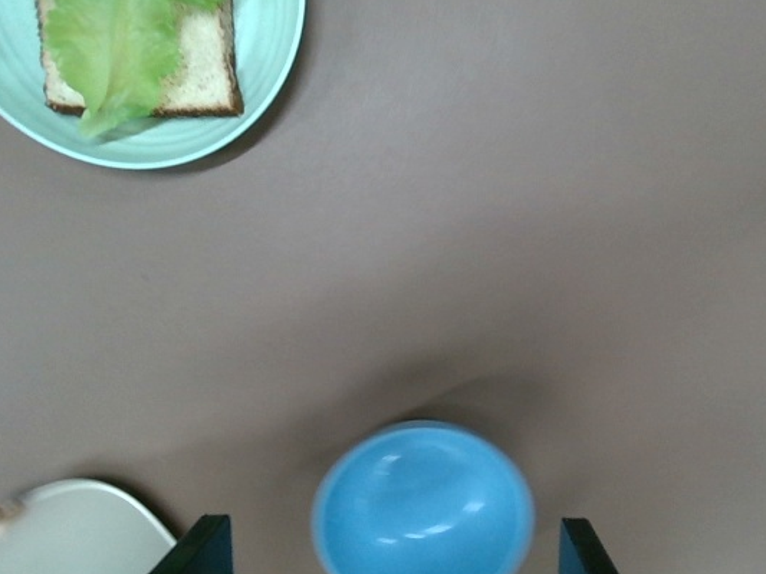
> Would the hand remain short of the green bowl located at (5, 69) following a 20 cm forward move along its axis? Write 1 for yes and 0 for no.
0
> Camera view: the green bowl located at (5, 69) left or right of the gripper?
Confirmed: left.
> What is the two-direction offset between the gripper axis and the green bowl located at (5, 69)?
It's 22.9 cm to the left and 18.9 cm up in the gripper's frame.
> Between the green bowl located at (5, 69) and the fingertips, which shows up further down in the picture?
The fingertips are further down in the picture.
